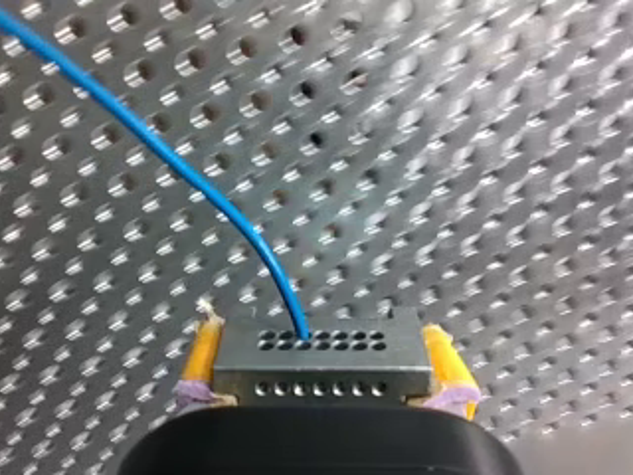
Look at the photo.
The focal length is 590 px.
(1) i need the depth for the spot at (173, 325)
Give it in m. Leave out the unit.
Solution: 0.271
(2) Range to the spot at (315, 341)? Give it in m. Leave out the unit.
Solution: 0.123
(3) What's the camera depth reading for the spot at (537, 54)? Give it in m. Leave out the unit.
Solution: 0.234
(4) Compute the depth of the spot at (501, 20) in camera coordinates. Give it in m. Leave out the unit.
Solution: 0.229
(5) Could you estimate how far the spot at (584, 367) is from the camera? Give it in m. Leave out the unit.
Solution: 0.290
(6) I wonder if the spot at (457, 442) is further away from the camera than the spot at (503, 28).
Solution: Nope.
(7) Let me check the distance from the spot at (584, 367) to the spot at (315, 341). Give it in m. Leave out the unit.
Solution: 0.216
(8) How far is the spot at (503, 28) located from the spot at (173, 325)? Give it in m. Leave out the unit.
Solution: 0.186
